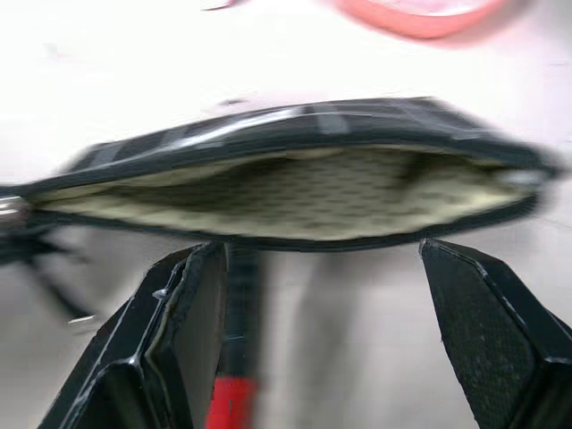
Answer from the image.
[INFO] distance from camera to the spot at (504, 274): 7.1 cm
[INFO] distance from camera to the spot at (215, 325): 8.2 cm
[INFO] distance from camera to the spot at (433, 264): 9.4 cm
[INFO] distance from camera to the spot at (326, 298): 15.5 cm
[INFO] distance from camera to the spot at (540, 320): 6.0 cm
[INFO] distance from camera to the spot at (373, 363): 13.5 cm
